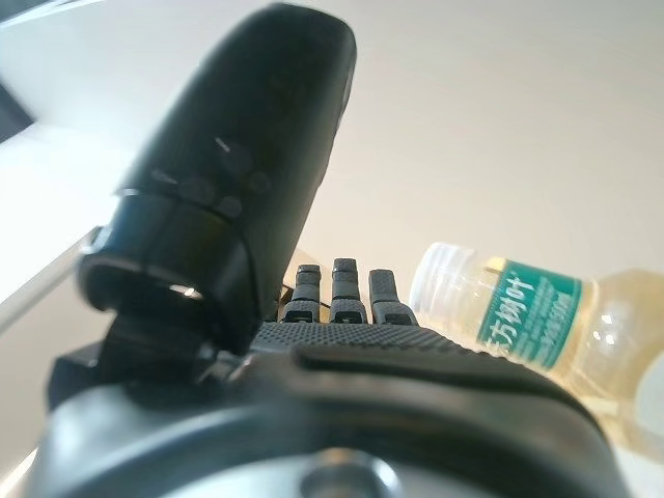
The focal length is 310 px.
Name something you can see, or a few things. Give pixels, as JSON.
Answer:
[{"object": "bottle", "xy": [540, 312]}]

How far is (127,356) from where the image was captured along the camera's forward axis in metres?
0.050

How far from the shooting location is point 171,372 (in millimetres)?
50

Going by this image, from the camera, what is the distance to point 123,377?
0.051 meters

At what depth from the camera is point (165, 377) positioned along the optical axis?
0.050 meters
